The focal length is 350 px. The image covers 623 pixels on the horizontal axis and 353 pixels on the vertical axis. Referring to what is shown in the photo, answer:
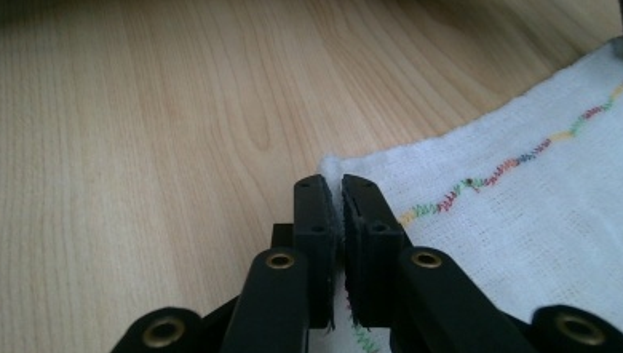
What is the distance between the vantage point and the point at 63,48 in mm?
152

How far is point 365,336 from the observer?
9.1 cm

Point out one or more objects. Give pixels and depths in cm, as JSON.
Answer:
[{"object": "white cloth", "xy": [542, 227], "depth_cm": 13.3}]

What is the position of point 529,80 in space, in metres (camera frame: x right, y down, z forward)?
(0.118, -0.052, 0.189)

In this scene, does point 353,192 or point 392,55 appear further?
point 392,55

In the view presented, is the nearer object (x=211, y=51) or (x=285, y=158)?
(x=285, y=158)

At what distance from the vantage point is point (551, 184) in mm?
152

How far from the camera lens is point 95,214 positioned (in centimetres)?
12.1

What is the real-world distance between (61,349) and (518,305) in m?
0.139

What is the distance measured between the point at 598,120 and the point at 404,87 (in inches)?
4.02

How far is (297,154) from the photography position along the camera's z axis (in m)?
0.145

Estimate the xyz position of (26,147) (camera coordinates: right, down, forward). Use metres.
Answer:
(-0.108, -0.011, 0.128)

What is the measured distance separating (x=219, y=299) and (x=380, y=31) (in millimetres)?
157

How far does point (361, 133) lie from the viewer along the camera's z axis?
15.5 cm

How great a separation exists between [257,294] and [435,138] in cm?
12.3

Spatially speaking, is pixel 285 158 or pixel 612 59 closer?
pixel 285 158

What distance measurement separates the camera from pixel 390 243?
7.7 centimetres

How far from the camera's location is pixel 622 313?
0.370 ft
